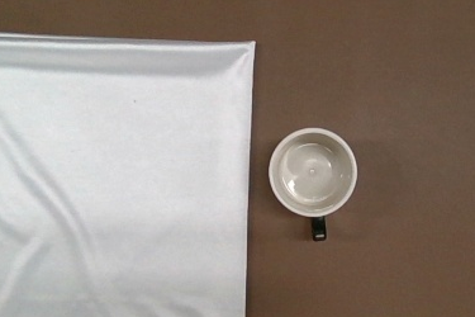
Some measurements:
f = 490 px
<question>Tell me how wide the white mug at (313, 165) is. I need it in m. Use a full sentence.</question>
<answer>Side to side, the width of the white mug at (313, 165) is about 0.103 meters.</answer>
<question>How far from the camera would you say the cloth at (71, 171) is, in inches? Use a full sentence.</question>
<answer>Looking through the camera, the cloth at (71, 171) is about 24.2 inches away.</answer>
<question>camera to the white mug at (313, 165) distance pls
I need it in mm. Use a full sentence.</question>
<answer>Relative to the camera, the white mug at (313, 165) sits at a depth of 607 millimeters.</answer>
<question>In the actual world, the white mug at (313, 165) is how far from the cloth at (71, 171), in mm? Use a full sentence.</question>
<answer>The distance from the white mug at (313, 165) to the cloth at (71, 171) is 304 millimeters.</answer>
